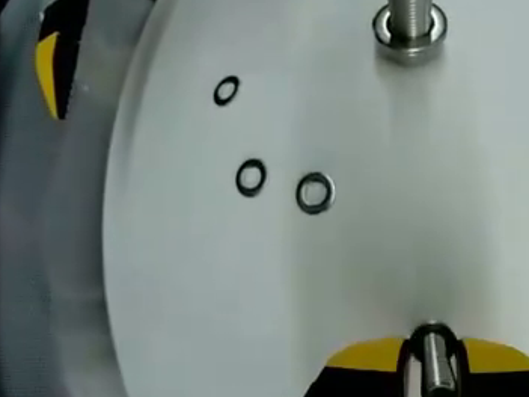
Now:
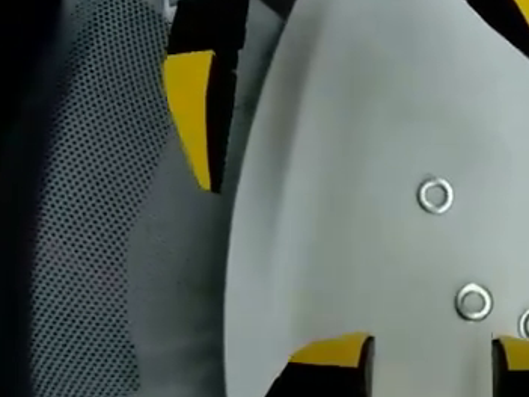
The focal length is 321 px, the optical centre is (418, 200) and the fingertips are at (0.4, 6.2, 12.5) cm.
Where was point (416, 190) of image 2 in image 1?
[215, 91]
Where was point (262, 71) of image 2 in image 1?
[133, 47]
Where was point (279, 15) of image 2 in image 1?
out of view
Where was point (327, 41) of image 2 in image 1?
[181, 4]
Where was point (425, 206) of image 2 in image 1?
[220, 101]
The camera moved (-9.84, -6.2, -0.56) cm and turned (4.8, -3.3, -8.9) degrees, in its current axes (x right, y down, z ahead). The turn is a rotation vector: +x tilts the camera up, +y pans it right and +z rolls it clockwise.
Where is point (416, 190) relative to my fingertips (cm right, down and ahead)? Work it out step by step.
In image 1: (215, 91)
Lens distortion: too large to triangulate
Depth by eye ≈ 17.2 cm
Right of the camera = (x - centre x) · depth / focal length = (416 - 418) · 17.2 / 321 = -0.1 cm
Down from the camera = (y - centre y) · depth / focal length = (190 - 200) · 17.2 / 321 = -0.5 cm
Offset = (right, down, depth) - fingertips = (-0.1, -0.5, 17.2) - (0.4, 6.2, 12.5) = (-0.5, -6.7, 4.7) cm
Would the fingertips close on that exact spot? no
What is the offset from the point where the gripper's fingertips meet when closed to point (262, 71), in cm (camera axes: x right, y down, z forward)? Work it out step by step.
In image 1: (133, 47)
Lens distortion: too large to triangulate
Depth by eye ≈ 20.3 cm
Right of the camera ≈ -11.5 cm
Down from the camera ≈ -9.5 cm
Offset = (right, down, depth) - fingertips = (-11.5, -9.5, 20.3) - (0.4, 6.2, 12.5) = (-11.9, -15.7, 7.8) cm
Would the fingertips close on that exact spot? no
